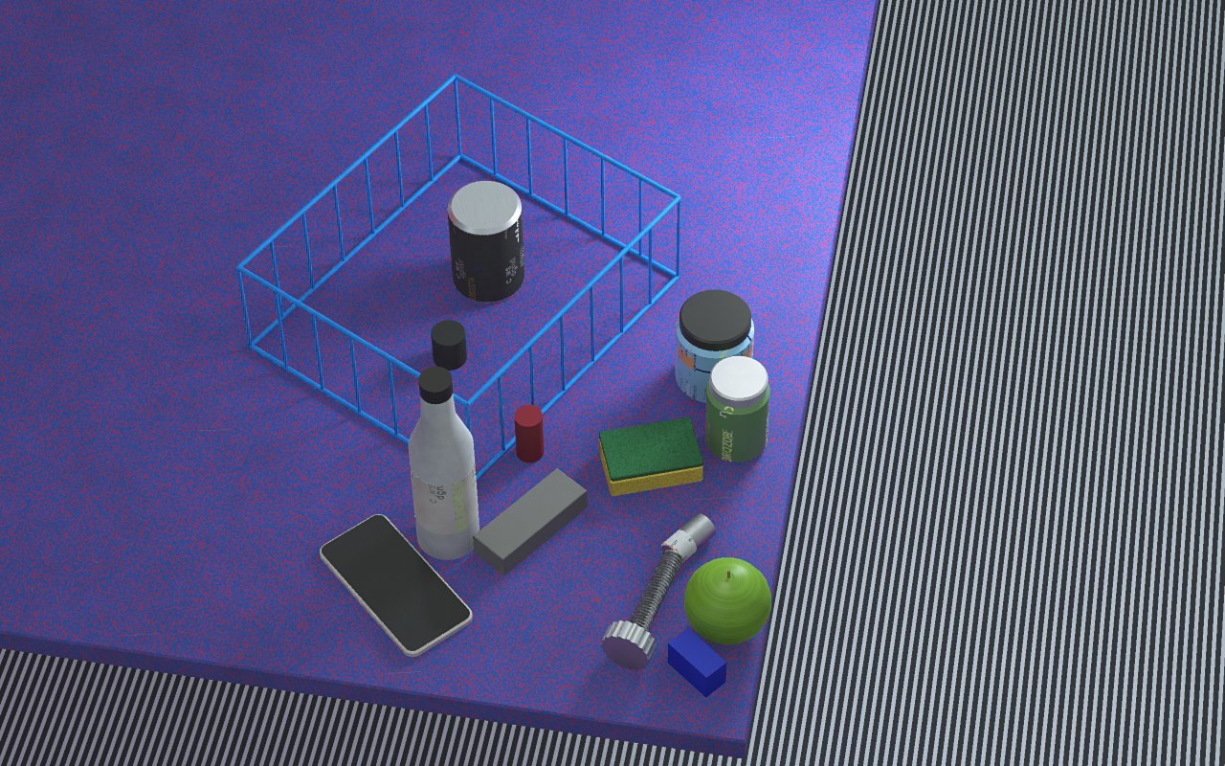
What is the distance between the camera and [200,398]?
2.87 metres

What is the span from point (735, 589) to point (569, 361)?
0.38m

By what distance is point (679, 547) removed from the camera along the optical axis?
8.923ft

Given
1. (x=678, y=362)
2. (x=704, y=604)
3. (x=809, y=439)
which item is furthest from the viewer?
(x=809, y=439)

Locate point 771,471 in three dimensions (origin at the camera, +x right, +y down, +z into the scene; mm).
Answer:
(155, 86, 2808)

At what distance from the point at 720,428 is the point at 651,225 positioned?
222 millimetres

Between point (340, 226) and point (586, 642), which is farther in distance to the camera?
point (340, 226)

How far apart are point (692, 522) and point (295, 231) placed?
57.1 cm

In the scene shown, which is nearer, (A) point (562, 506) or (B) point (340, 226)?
(A) point (562, 506)

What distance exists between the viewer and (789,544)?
12.142 ft

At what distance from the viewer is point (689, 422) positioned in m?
2.81

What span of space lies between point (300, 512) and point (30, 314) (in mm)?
388

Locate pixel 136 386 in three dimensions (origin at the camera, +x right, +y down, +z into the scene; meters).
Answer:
(-0.474, 0.003, 2.883)

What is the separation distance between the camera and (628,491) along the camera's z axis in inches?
109.72

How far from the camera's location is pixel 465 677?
2657 millimetres

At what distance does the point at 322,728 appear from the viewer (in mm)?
3527

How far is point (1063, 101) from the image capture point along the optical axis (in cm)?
421.0
